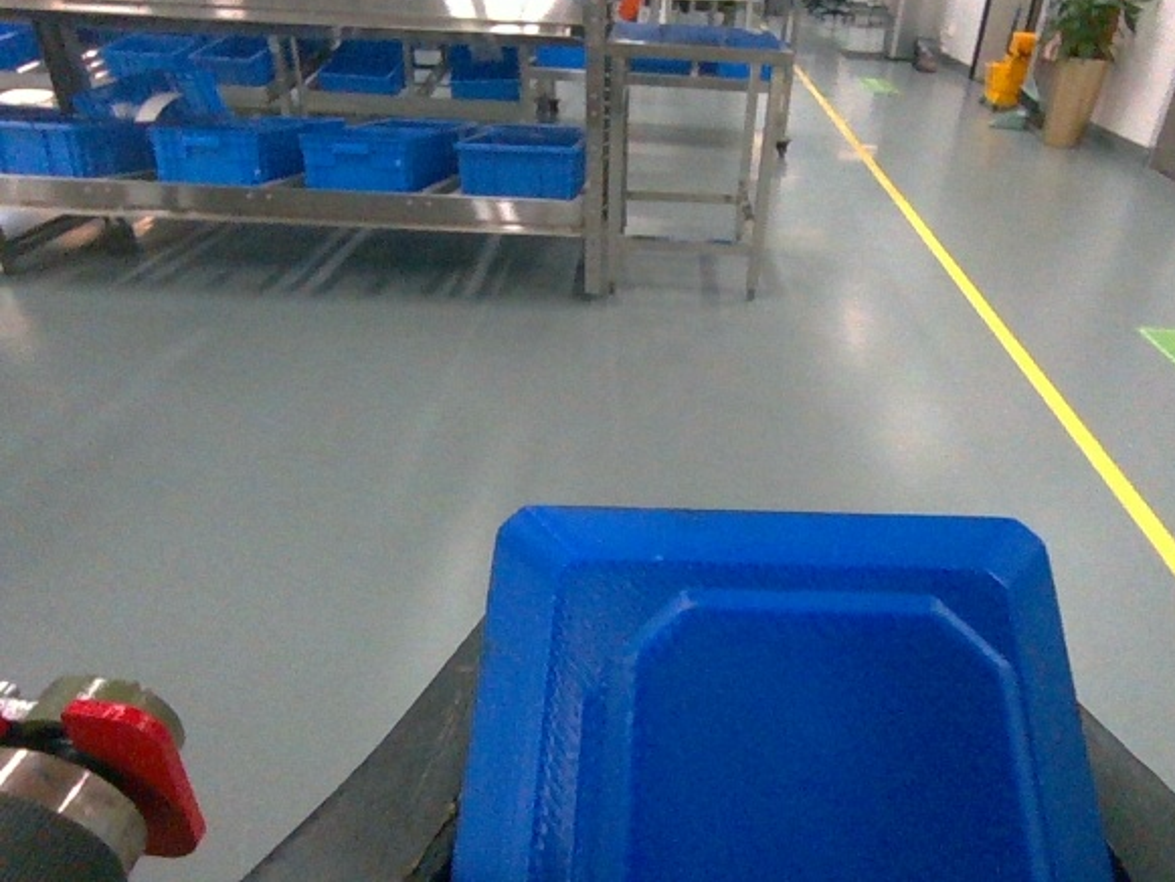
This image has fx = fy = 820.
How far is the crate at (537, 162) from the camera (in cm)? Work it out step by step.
Actual size ~ 36.1 cm
Edges: (460, 162), (583, 162)
Size in pixels = 583 - 460 = 123 px
Distance = focal length * actual size / size in pixels = 820 * 36.1 / 123 = 240.7 cm
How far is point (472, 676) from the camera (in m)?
0.07
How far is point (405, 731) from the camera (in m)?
0.07
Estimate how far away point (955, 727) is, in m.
0.06
